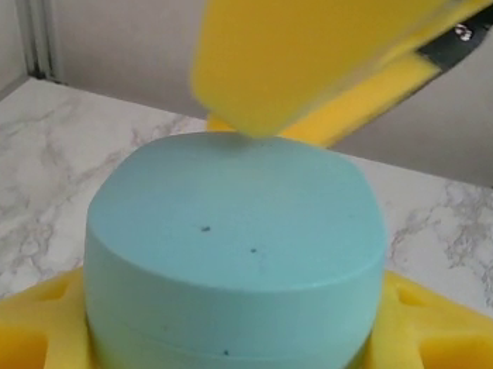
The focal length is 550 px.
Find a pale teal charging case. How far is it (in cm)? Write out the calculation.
Position in the image: (237, 248)
Edge pixels: (84, 271), (378, 305)
Span in pixels = √((378 − 84)² + (305 − 271)²) = 296 px
True span ≈ 3.7 cm
Depth = focal length × true span ÷ span in pixels = 550 × 3.7 ÷ 296 = 6.9 cm
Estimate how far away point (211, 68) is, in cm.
8.2
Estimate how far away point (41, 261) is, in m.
0.506
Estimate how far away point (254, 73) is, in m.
0.079
